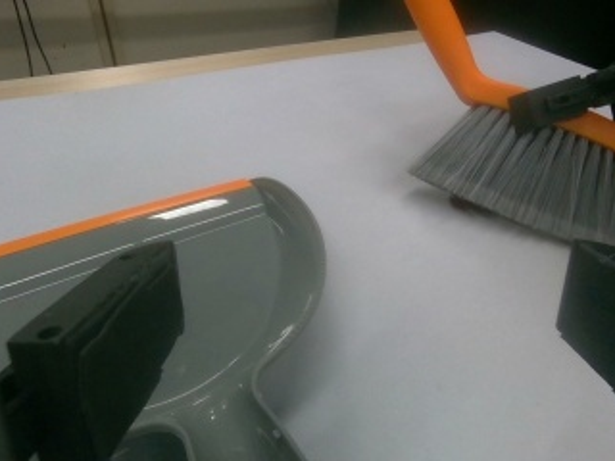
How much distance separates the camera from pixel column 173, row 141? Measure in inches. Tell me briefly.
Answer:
Seen from the camera, pixel column 173, row 141 lies at a depth of 13 in.
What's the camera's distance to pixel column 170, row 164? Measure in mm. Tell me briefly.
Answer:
Seen from the camera, pixel column 170, row 164 lies at a depth of 295 mm.
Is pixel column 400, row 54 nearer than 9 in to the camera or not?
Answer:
No.
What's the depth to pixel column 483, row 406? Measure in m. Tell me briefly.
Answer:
Pixel column 483, row 406 has a depth from the camera of 0.17 m.
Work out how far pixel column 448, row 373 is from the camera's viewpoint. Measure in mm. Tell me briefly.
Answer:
From where the picture was taken, pixel column 448, row 373 is about 185 mm away.
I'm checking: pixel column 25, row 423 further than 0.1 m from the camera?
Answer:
No.
